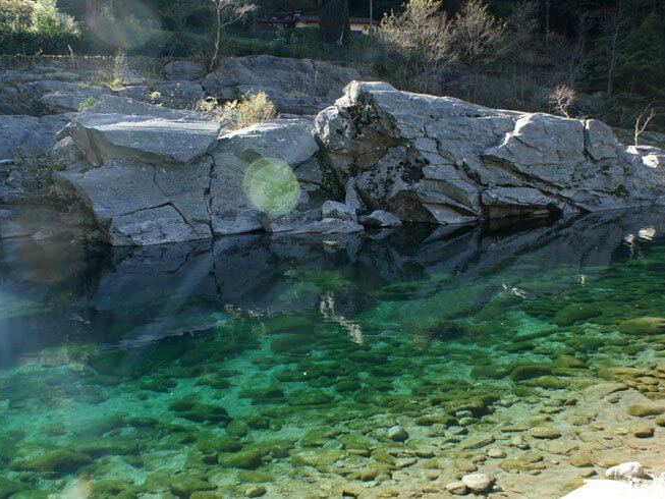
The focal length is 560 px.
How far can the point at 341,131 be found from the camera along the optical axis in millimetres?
15859

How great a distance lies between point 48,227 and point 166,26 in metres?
20.8

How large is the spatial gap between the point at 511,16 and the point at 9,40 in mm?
23769

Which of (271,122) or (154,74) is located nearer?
(271,122)

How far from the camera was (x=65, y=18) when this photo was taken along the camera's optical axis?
2460 cm

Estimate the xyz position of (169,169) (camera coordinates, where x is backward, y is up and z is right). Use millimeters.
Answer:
(-14143, 2040, -4159)

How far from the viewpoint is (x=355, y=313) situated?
7.83 m

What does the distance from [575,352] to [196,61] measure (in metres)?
24.3

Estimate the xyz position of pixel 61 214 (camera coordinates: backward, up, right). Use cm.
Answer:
(-1478, 95, -729)

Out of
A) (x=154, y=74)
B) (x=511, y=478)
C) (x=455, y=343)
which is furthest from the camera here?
(x=154, y=74)

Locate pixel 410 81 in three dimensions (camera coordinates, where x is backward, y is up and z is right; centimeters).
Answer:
(-2822, 835, 389)

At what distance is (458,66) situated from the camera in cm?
3057

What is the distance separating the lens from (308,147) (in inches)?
628

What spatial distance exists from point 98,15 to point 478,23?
59.2 feet

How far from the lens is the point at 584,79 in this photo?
30.9 m

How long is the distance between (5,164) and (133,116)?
4034 mm

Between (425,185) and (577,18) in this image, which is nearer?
(425,185)

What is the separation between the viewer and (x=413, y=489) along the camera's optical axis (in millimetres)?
3730

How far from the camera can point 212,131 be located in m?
14.2

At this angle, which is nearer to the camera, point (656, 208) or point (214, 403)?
point (214, 403)

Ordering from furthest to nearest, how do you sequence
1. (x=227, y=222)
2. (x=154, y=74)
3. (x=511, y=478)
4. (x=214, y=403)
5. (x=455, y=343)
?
(x=154, y=74)
(x=227, y=222)
(x=455, y=343)
(x=214, y=403)
(x=511, y=478)

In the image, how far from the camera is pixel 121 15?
28919mm

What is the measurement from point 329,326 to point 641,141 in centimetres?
2213
